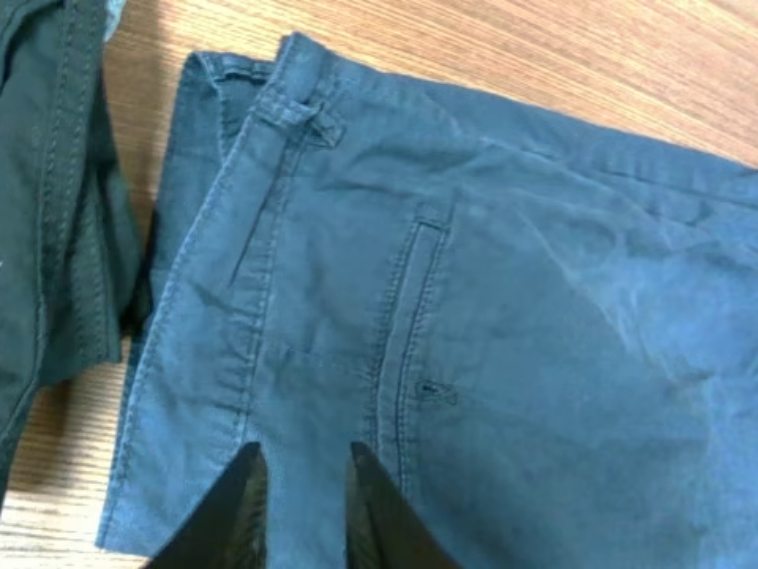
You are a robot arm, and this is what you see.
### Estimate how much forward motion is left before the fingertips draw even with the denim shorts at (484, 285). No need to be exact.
About 16 centimeters

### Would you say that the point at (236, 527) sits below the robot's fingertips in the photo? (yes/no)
Yes

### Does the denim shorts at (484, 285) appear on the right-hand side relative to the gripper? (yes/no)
Yes

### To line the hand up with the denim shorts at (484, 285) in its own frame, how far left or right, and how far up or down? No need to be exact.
9 centimeters right, 4 centimeters down

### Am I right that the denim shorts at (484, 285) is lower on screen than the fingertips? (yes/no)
No

